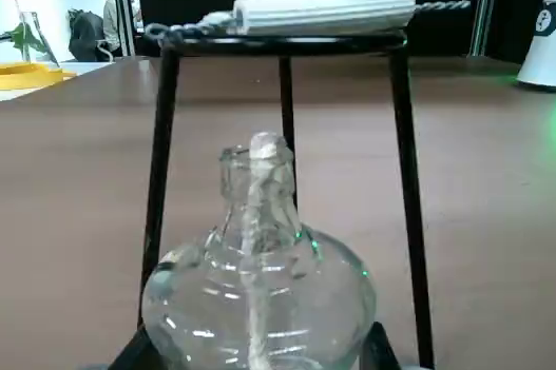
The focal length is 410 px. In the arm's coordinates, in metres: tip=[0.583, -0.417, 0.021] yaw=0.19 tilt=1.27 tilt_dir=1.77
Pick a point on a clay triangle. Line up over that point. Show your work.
Clay triangle: pixel (322, 13)
Where the gripper would land: (265, 333)
Error right in the image ≈ 0.020 m
Error up in the image ≈ 0.008 m
Image right, in the arm's axes = (cos(yaw), sin(yaw)) = (cos(0.19), sin(0.19)) = (0.982, 0.189)
Image up, in the arm's axes = (-sin(yaw), cos(yaw)) = (-0.189, 0.982)
Move = error right × image right + error up × image up = 0.020 × (0.982, 0.189) + 0.008 × (-0.189, 0.982) = (0.018, 0.012) m
Goal = tip + move = (0.583, -0.417) + (0.018, 0.012) = (0.601, -0.405) m
Length of the move = √(0.018² + 0.012²) = 0.022 m
Lined up already (within 0.02 m)? 0.022 ≥ 0.02, so no
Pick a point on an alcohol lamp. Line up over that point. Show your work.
Alcohol lamp: pixel (260, 312)
Where the gripper would land: (265, 333)
Error right in the image ≈ 0.002 m
Error up in the image ≈ -0.028 m (measured in the arm's xy plane; from this camera angle, the point appears above the landing spot)
Image right, in the arm's axes = (cos(yaw), sin(yaw)) = (cos(0.19), sin(0.19)) = (0.982, 0.189)
Image up, in the arm's axes = (-sin(yaw), cos(yaw)) = (-0.189, 0.982)
Move = error right × image right + error up × image up = 0.002 × (0.982, 0.189) + (-0.028) × (-0.189, 0.982) = (0.007, -0.027) m
Goal = tip + move = (0.583, -0.417) + (0.007, -0.027) = (0.590, -0.444) m
Length of the move = √(0.007² + (-0.027)²) = 0.028 m
Lined up already (within 0.02 m)? 0.028 ≥ 0.02, so no
